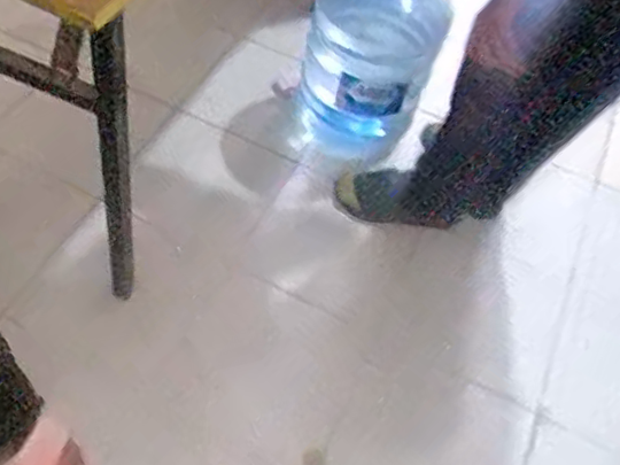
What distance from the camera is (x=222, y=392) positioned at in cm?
128.7

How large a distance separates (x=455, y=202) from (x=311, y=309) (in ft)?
1.269

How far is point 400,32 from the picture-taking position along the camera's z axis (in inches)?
52.79

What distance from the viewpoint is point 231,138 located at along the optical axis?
5.191 ft

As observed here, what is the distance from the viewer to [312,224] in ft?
4.764

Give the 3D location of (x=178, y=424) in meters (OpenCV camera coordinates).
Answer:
(-0.243, 0.354, 1.274)

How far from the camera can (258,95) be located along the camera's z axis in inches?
61.78

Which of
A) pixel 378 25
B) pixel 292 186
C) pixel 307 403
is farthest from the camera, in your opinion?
pixel 292 186

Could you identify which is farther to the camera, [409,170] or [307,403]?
[409,170]

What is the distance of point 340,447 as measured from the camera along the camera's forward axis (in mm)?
1201

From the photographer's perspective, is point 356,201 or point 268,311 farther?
point 356,201

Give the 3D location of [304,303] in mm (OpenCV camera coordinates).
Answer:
(-11, 134, 1317)

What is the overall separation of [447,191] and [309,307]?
38.7 centimetres

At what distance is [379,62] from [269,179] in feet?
1.219

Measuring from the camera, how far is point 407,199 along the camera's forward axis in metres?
1.471

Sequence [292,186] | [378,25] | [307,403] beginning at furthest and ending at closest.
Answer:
[292,186] > [378,25] > [307,403]

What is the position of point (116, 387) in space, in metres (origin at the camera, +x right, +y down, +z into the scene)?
(-0.367, 0.294, 1.295)

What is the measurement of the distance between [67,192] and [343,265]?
572mm

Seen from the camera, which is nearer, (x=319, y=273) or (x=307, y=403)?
(x=307, y=403)

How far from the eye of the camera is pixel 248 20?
1747 millimetres

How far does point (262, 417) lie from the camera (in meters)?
1.252

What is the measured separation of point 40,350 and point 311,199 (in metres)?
0.628

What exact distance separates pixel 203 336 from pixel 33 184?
460 millimetres
